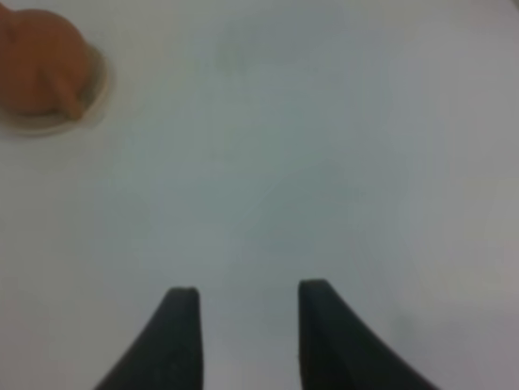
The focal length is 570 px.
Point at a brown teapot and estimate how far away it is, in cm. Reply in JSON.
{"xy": [32, 62], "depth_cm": 45.0}
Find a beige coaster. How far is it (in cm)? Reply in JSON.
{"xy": [39, 125], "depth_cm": 47.5}
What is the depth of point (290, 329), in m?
0.370
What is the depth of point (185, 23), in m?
0.549
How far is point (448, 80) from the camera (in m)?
0.502
